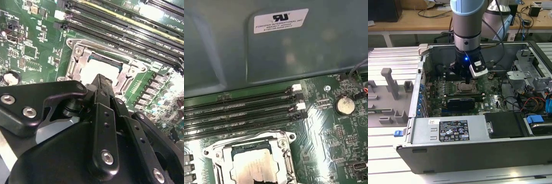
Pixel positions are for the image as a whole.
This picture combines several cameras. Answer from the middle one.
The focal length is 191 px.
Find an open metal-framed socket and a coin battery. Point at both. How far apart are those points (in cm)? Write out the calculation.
Open metal-framed socket: at (286, 143), depth ≈ 20.6 cm
Coin battery: at (345, 104), depth ≈ 21.3 cm
Offset in the image plane ≈ 8.0 cm
Depth offset = 21.3 − 20.6 = 0.7 cm
Distance = √(offset in the image plane² + depth offset²) = √(8.0² + 0.7²) = 8.0 cm
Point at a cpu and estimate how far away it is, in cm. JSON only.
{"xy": [250, 168], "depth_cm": 19.8}
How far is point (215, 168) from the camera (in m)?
0.201
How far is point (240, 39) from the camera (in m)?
0.121
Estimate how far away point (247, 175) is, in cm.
19.7
